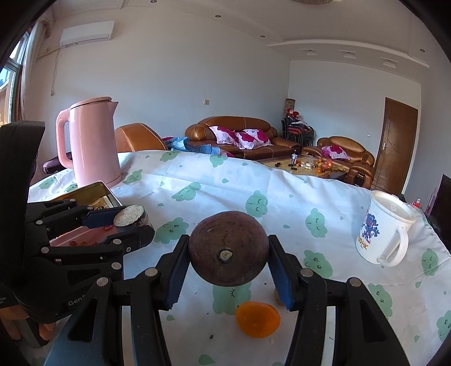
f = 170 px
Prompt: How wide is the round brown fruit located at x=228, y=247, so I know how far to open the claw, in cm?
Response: 4.7

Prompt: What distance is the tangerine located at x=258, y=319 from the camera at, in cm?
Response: 11.5

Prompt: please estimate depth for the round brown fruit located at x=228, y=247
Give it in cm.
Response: 8.8

